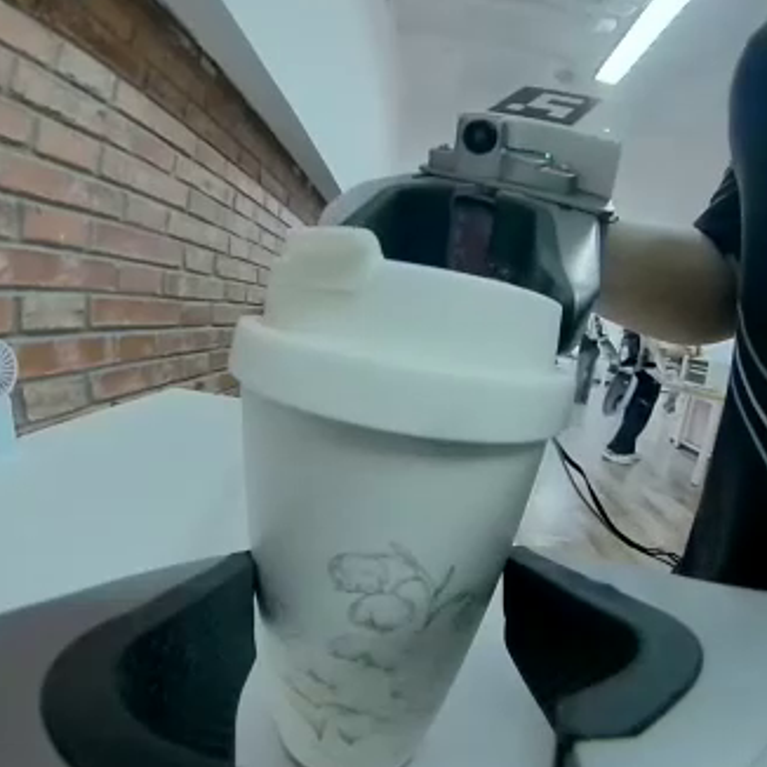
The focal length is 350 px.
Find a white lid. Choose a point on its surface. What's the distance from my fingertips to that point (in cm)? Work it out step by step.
Where the fingertips would meet: at (401, 544), depth ~ 11.0 cm
White lid: at (361, 337), depth ~ 5.3 cm
Ahead = object depth - fingertip depth = 5.3 - 11.0 = -5.7 cm
Right of the fingertips ~ -1.0 cm
Down from the fingertips ~ -6.0 cm
Straight-line distance = sqrt(ahead**2 + right**2 + down**2) = sqrt((-5.7)**2 + (-1.0)**2 + (-6.0)**2) = 8.3 cm
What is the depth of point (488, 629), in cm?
19.9
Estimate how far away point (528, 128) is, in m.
0.152
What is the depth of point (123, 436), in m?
0.415
